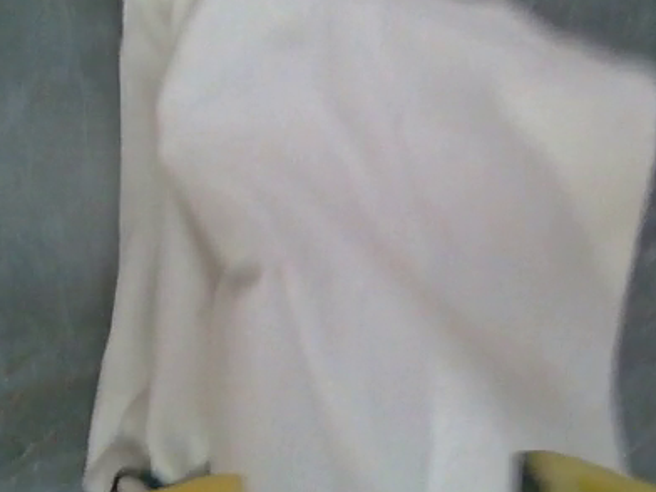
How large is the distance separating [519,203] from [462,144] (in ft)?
0.103

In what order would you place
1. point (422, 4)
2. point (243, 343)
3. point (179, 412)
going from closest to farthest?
point (243, 343)
point (179, 412)
point (422, 4)

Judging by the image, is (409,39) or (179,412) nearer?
(179,412)

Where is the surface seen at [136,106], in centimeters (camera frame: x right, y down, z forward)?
(-6.0, -4.4, 21.1)

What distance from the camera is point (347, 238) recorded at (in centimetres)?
20.2

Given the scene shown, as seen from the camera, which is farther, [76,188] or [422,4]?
[422,4]

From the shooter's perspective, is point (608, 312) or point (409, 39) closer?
point (409, 39)

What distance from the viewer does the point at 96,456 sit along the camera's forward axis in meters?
0.203

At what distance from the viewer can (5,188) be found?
7.74 inches

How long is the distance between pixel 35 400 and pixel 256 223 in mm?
85

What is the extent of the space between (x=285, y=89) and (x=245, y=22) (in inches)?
0.90

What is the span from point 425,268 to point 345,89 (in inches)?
2.55

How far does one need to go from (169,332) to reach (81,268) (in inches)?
1.53

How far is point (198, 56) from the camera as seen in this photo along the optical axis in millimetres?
193

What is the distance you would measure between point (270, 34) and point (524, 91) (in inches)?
3.72

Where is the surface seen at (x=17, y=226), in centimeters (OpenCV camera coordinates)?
(-9.0, -0.6, 19.8)

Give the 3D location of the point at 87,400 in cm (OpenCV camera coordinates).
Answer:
(-7.3, 4.7, 20.6)

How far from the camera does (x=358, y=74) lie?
214 millimetres

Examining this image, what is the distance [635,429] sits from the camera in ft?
1.019

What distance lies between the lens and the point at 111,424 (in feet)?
0.665

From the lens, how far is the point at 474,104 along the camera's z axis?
23.1 centimetres

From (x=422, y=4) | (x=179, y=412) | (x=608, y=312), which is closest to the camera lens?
(x=179, y=412)

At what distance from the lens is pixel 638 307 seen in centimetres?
31.4
